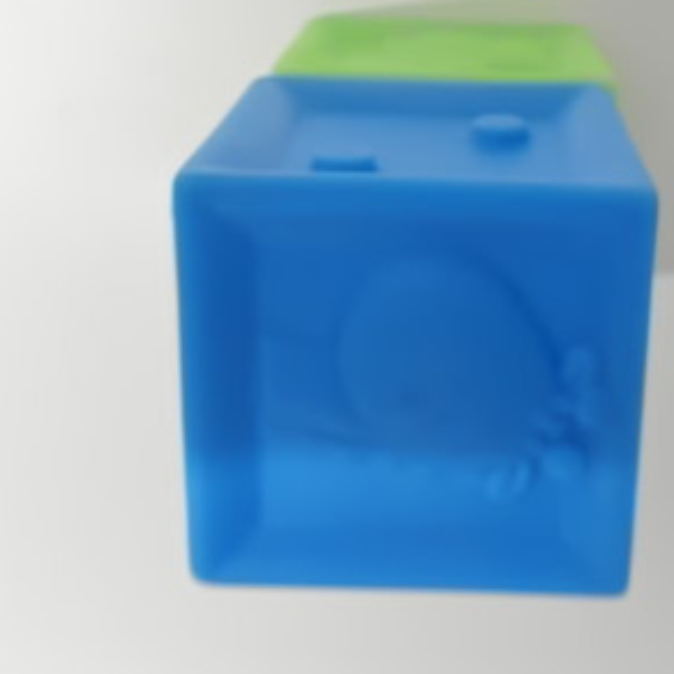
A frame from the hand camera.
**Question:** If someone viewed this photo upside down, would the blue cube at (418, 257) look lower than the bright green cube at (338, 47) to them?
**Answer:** No

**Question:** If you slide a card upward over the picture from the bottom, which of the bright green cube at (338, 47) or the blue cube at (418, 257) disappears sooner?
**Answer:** The blue cube

